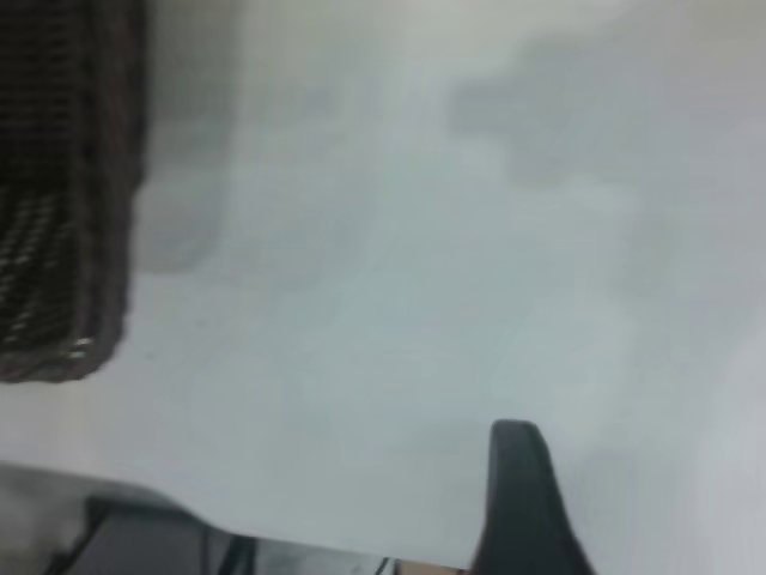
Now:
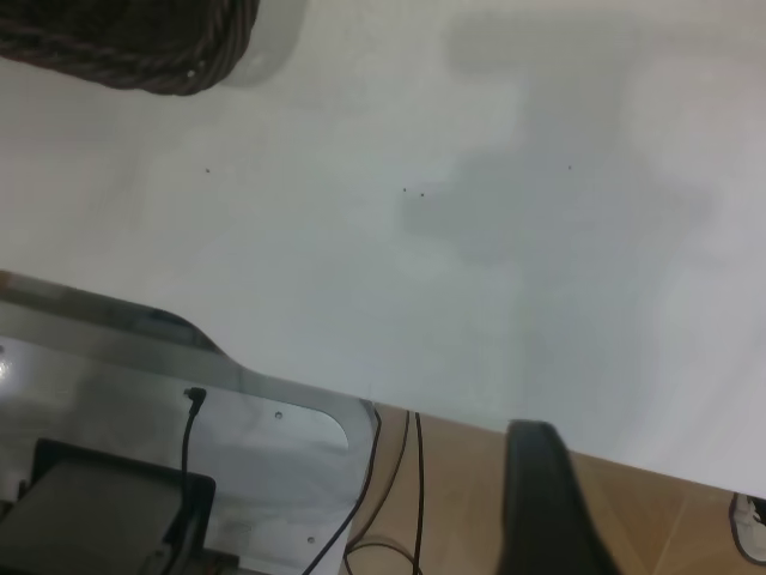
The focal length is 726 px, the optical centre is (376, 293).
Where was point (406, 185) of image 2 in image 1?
[364, 354]
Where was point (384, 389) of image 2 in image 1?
[375, 544]
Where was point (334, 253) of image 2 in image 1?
[300, 423]
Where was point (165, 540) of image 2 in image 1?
out of view
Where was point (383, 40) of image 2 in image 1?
[314, 214]
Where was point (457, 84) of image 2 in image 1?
[403, 251]
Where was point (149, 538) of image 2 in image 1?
out of view
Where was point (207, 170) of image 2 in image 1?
[155, 355]
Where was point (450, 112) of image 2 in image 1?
[400, 279]
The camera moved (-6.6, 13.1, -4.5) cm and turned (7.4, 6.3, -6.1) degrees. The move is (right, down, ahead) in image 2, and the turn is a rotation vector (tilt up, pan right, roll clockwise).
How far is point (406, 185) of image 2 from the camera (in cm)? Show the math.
Match in image 1: (364, 354)
Lens distortion: small
Without the rotation = (364, 354) rotated by (-7.4, -6.3, 6.1) degrees = (271, 445)
Shift in y = 445 - 185 = 260 px
Pixels from centre = 445 - 293 = 152 px
Depth = (focal length * move down - pixels from centre * move ahead) / shift = (726 * 13.1 - 152 * (-4.5)) / 260 = (9510.6 - (-684)) / 260 = 10194.6 / 260 = 39.2 cm
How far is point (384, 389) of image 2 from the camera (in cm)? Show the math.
Match in image 1: (375, 544)
Lens distortion: small
Without the rotation = (375, 544) rotated by (-7.4, -6.3, 6.1) degrees = (259, 651)
Shift in y = 651 - 389 = 262 px
Pixels from centre = 651 - 293 = 358 px
Depth = (focal length * move down - pixels from centre * move ahead) / shift = (726 * 13.1 - 358 * (-4.5)) / 262 = (9510.6 - (-1611)) / 262 = 11121.6 / 262 = 42.4 cm
